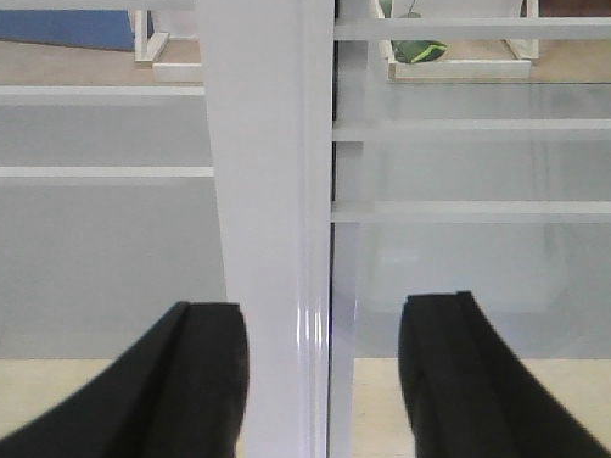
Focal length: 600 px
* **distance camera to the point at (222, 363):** 9.7 centimetres
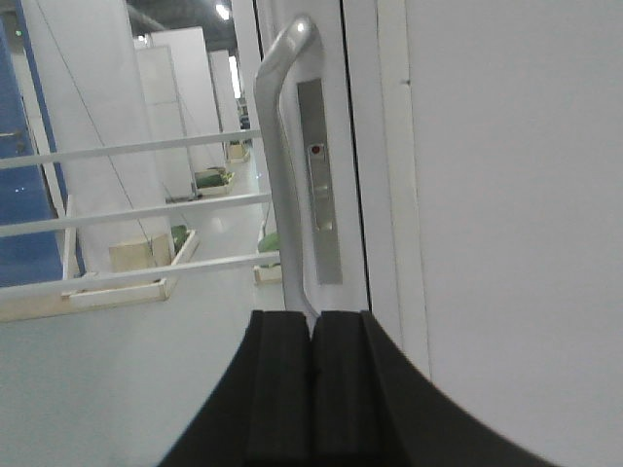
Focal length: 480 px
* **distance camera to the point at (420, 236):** 54.1 centimetres
